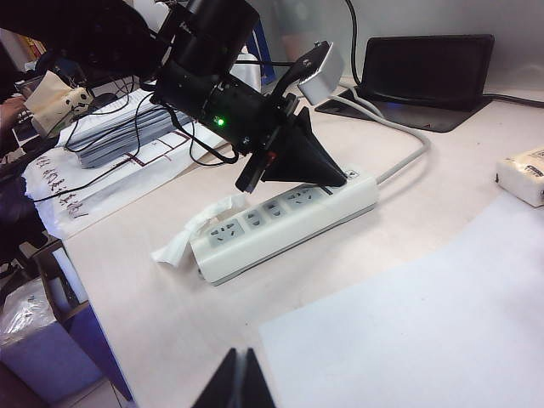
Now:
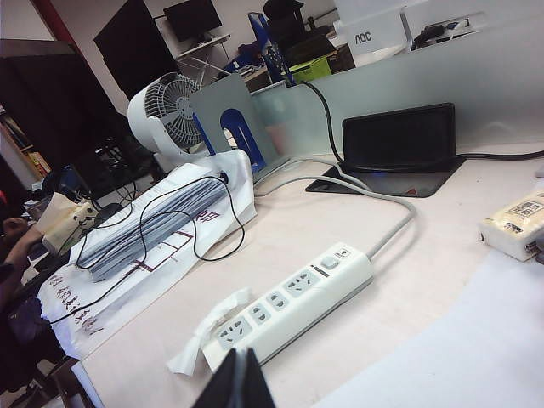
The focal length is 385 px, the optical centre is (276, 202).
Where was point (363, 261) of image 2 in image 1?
[370, 185]
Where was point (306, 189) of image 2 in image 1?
[315, 109]
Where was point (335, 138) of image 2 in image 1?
[357, 58]
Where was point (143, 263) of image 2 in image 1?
[135, 156]
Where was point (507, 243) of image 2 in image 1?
[523, 187]
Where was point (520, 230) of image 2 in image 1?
[541, 174]
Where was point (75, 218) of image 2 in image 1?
[67, 101]
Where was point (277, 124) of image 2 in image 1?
[295, 34]
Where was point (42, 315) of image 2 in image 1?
[27, 193]
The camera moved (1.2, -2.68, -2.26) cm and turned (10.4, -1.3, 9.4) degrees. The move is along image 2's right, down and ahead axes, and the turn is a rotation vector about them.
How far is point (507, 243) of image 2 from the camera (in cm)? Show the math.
Same point in image 1: (523, 187)
Lens distortion: small
Corrected for the turn = (523, 187) rotated by (-10.4, 1.3, -9.4) degrees = (535, 215)
Shift in x = 535 - 507 = 28 px
Pixels from centre = 535 - 276 = 259 px
Depth = (focal length * move right - pixels from centre * move ahead) / shift = (385 * 1.2 - 259 * (-2.26)) / 28 = (462 - (-585.34)) / 28 = 1047.34 / 28 = 37.4 cm
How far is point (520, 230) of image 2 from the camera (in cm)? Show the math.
Same point in image 1: (541, 174)
Lens distortion: small
Corrected for the turn = (541, 174) rotated by (-10.4, 1.3, -9.4) degrees = (550, 200)
Shift in x = 550 - 520 = 30 px
Pixels from centre = 550 - 276 = 274 px
Depth = (focal length * move right - pixels from centre * move ahead) / shift = (385 * 1.2 - 274 * (-2.26)) / 30 = (462 - (-619.24)) / 30 = 1081.24 / 30 = 36.0 cm
